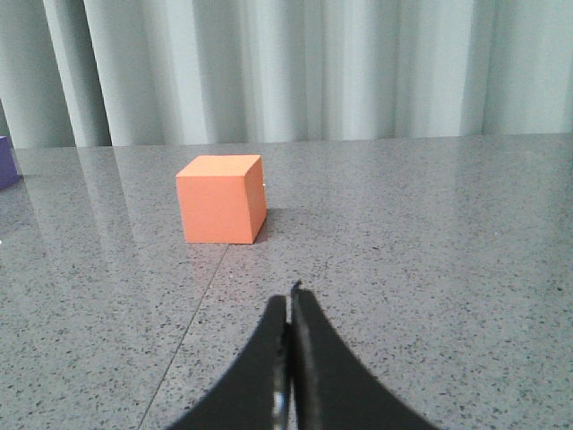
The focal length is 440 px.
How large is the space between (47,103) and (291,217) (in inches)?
21.50

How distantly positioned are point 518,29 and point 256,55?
37.6cm

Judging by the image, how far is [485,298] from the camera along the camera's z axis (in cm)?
28.8

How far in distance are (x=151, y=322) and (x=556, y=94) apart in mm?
646

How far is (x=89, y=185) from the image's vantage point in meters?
0.551

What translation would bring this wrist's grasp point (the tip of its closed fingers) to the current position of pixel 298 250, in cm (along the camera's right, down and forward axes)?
(0.9, 0.6, 24.8)

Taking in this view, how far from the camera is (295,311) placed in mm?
101

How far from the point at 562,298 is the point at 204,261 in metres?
0.253

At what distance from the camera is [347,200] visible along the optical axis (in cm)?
46.0

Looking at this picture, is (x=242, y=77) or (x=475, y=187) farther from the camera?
(x=242, y=77)

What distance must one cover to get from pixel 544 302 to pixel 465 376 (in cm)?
9.4

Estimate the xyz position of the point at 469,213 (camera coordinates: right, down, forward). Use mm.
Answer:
(173, 8, 412)

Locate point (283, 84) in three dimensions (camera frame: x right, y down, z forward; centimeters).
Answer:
(0.0, -18.3, 67.3)

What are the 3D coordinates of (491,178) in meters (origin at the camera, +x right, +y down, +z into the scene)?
(0.232, -0.029, 0.496)

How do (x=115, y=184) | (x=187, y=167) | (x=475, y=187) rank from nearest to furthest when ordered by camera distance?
(x=187, y=167) → (x=475, y=187) → (x=115, y=184)

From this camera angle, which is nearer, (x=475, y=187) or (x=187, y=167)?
(x=187, y=167)

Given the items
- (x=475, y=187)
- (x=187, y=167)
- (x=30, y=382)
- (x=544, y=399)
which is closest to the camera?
(x=544, y=399)

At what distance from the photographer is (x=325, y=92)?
0.691 m

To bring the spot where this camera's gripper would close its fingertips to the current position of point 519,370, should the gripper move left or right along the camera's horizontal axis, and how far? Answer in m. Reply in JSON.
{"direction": "right", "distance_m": 0.119}

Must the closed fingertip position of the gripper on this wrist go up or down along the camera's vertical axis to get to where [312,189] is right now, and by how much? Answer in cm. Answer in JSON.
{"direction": "up", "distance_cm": 4.9}

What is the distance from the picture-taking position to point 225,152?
0.663 meters

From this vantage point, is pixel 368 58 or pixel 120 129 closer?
pixel 368 58

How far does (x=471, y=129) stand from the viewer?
68.3 centimetres

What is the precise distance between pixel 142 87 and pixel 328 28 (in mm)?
308

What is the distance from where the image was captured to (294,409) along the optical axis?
3.73 inches

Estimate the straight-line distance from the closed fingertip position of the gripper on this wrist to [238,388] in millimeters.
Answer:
45

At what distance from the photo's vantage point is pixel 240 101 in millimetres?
721
